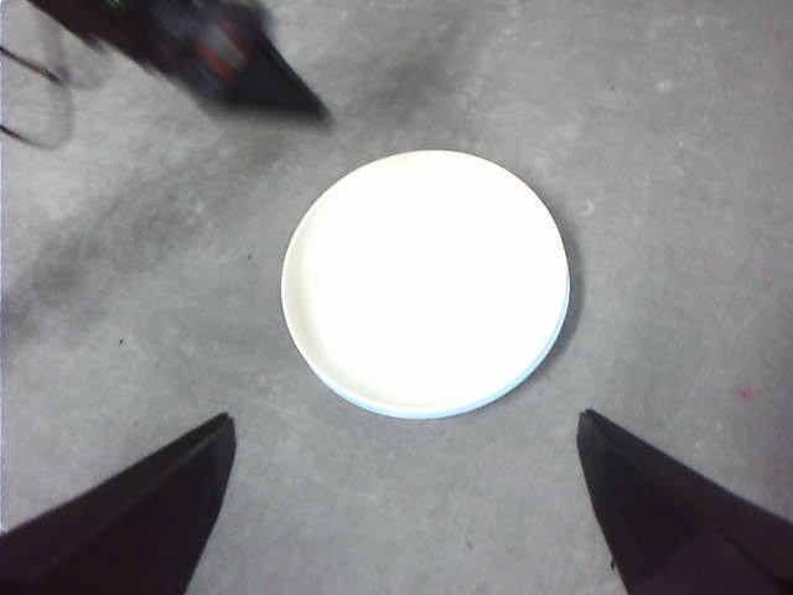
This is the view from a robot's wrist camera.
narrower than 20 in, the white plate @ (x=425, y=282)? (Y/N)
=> Y
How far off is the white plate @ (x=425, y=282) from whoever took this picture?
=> Looks like 16.7 in.
